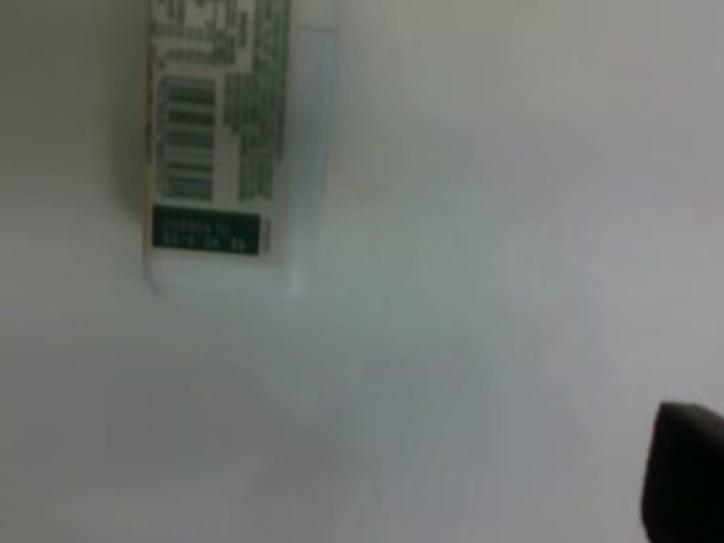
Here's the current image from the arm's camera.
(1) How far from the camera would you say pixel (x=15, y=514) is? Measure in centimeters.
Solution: 23.5
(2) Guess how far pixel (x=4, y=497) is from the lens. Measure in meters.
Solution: 0.233
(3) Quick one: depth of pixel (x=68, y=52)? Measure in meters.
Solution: 0.205
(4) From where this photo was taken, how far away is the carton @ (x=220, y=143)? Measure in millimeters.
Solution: 178
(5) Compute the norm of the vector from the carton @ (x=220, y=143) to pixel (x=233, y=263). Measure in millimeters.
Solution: 27
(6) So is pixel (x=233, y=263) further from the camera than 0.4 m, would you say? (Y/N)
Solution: N
